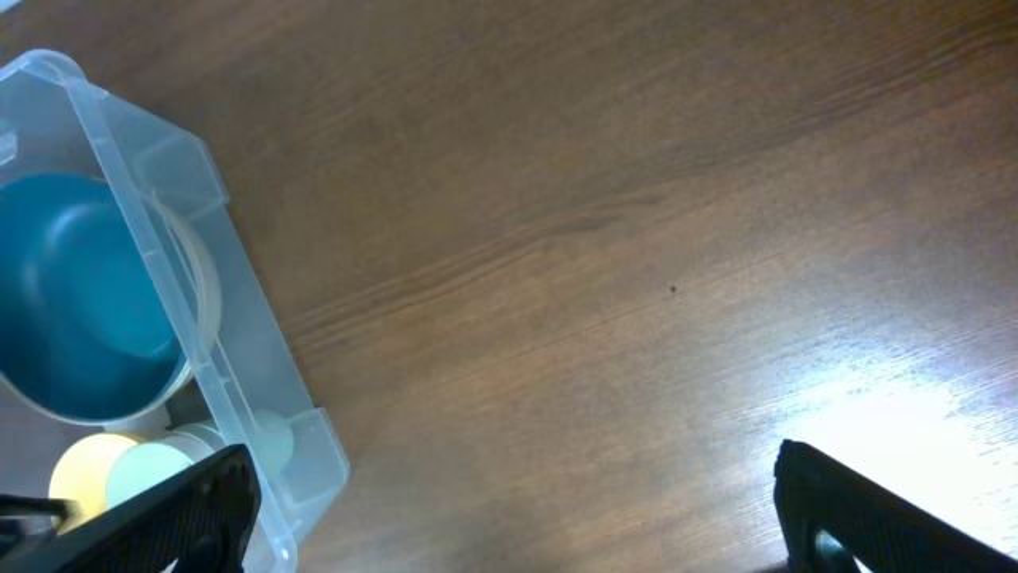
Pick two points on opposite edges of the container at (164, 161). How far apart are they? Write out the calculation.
Actual span ~ 37.7 cm
Edge pixels: (31, 53), (324, 512)
Apparent span = sqrt((324 - 31)**2 + (512 - 53)**2) = 545 px
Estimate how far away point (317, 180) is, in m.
0.454
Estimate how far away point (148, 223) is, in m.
0.333
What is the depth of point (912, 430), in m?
0.394
